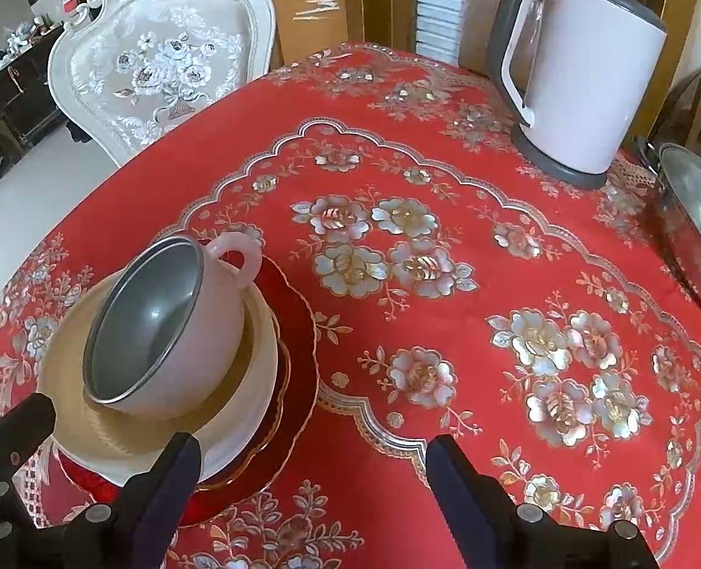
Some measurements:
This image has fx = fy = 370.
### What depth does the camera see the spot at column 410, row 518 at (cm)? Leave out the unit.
20

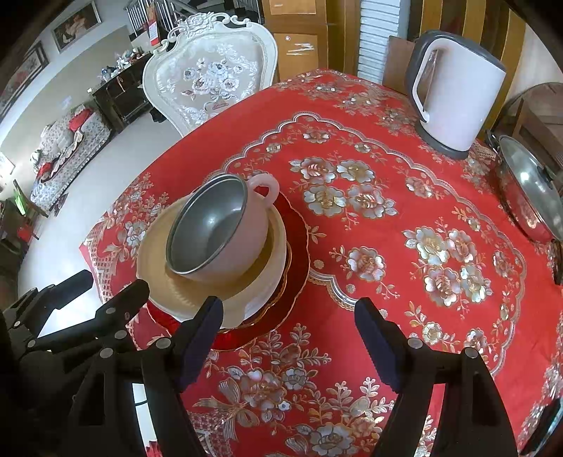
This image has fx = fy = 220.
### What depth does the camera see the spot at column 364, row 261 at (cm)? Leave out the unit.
25

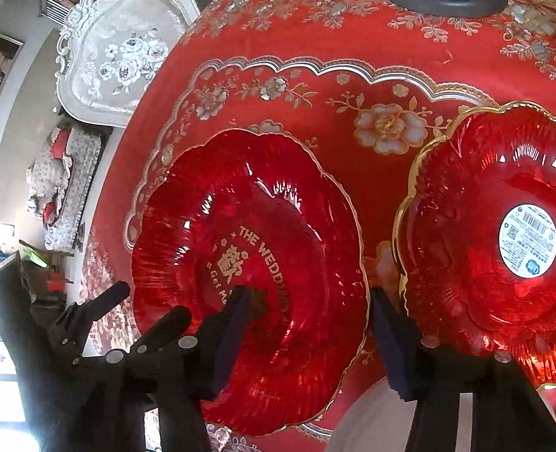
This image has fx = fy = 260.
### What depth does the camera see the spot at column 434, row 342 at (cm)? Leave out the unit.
7

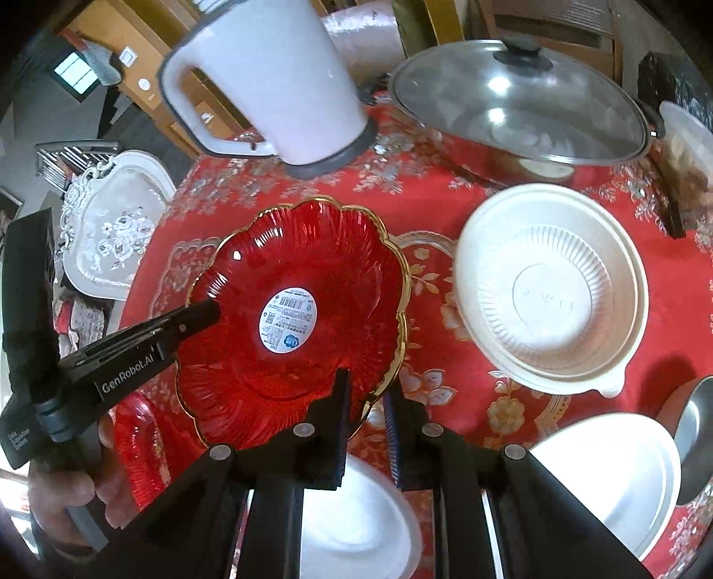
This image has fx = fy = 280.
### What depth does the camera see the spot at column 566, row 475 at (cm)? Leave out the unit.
12

